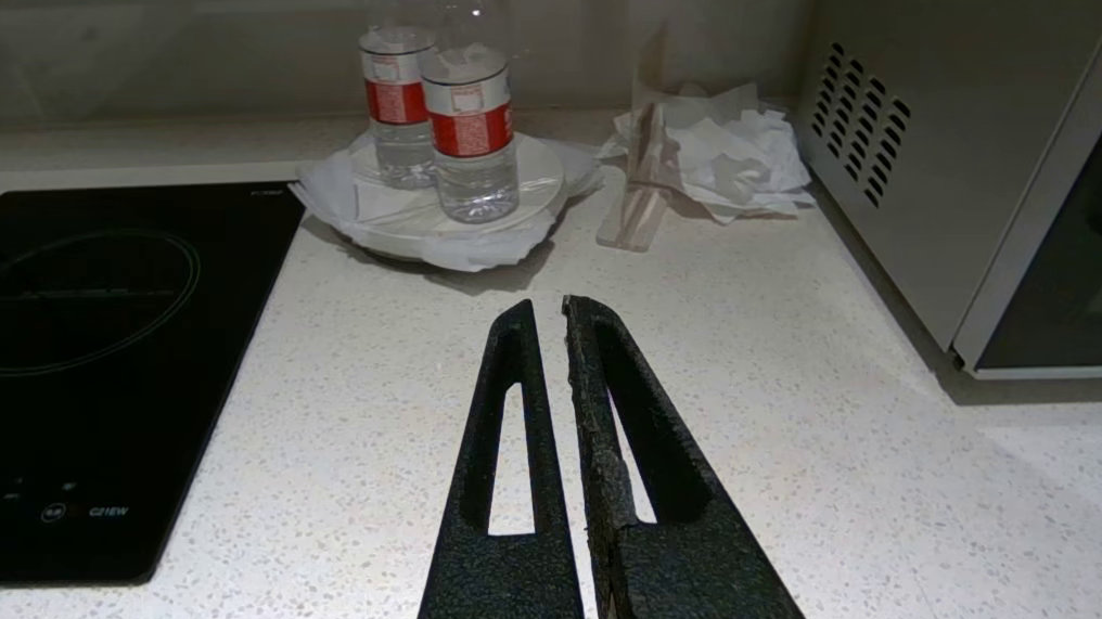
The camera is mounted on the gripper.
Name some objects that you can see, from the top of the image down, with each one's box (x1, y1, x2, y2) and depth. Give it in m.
- crumpled white tissue: [598, 85, 816, 223]; 0.618 m
- white plate: [351, 134, 565, 258]; 0.575 m

